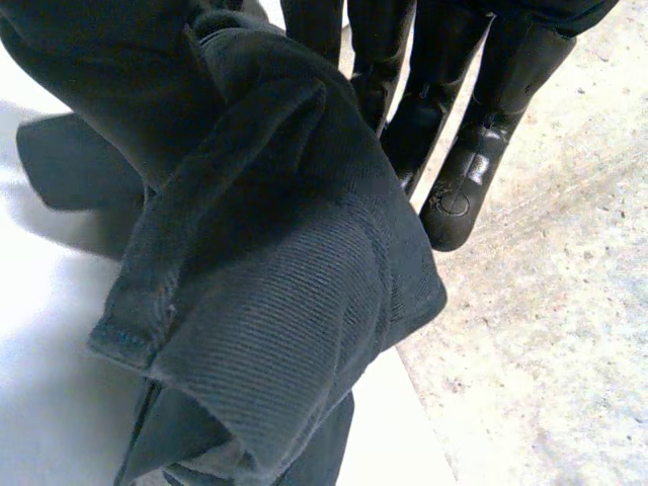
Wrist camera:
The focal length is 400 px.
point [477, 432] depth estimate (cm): 65.3
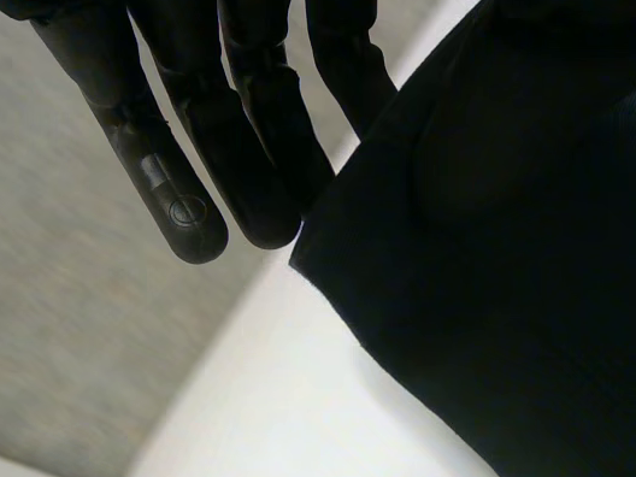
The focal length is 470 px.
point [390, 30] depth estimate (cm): 72.1
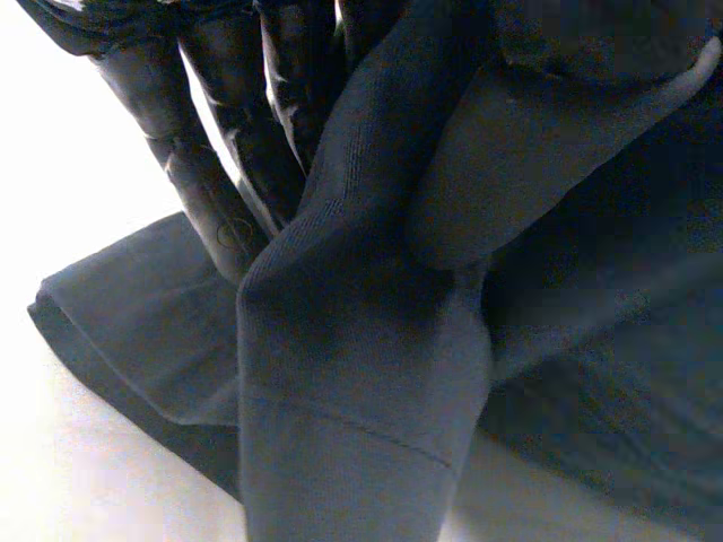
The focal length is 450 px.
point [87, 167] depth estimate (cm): 51.0
